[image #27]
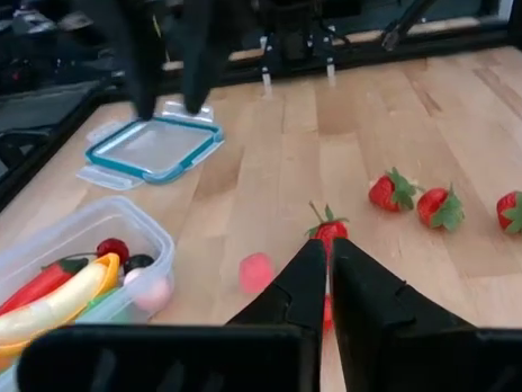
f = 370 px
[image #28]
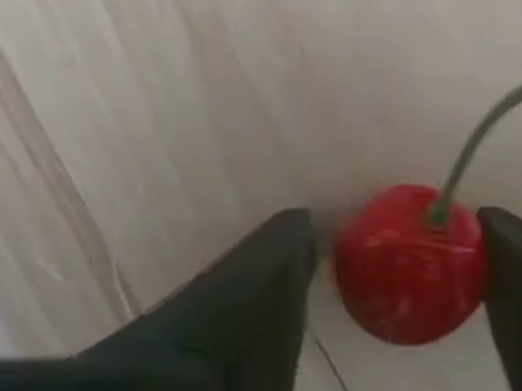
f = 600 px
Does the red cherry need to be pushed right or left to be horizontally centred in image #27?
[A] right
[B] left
A
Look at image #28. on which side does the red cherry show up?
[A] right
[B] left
A
